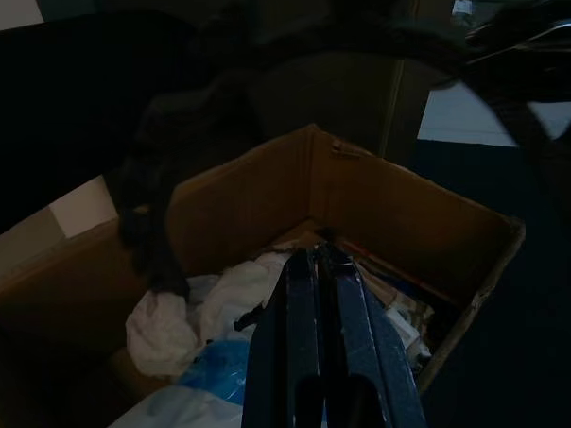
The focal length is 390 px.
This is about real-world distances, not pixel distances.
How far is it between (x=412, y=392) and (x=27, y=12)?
2.115ft

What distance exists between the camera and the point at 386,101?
0.621m

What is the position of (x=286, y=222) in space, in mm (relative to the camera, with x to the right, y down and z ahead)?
(3, 14, 627)

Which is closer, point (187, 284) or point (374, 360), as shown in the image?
point (374, 360)

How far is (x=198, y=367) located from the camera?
338 mm

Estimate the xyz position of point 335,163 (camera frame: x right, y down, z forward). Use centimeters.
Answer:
(7.3, -7.3, 56.4)

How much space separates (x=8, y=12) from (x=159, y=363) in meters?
0.499

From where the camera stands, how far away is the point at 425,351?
0.469 meters

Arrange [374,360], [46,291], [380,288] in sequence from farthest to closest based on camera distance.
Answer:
[380,288]
[46,291]
[374,360]

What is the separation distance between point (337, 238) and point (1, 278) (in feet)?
1.466

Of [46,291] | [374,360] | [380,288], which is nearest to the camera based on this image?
[374,360]

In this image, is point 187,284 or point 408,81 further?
point 408,81

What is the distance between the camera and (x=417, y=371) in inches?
17.80

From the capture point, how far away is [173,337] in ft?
1.235

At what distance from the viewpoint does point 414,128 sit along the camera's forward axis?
0.649 m

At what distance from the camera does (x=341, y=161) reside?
21.81 inches

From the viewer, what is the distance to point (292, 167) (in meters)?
0.569

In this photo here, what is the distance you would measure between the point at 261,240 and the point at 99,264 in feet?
0.823

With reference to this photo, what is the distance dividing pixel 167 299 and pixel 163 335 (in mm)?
42

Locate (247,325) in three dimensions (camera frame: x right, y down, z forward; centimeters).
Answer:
(-3.9, 11.3, 39.2)

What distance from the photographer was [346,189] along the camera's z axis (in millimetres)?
574

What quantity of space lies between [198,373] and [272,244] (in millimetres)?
305

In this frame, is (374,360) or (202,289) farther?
(202,289)
